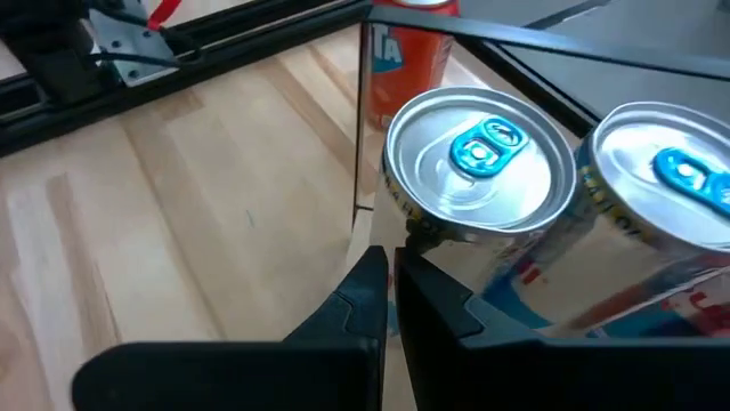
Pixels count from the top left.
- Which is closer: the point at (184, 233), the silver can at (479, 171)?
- The silver can at (479, 171)
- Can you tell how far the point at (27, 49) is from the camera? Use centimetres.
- 27.9 centimetres
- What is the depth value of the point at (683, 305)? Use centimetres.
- 14.7 centimetres
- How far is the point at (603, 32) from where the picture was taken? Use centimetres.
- 184.0 centimetres
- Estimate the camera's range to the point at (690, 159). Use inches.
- 4.1 inches
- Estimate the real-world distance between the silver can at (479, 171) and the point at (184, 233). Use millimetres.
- 250 millimetres
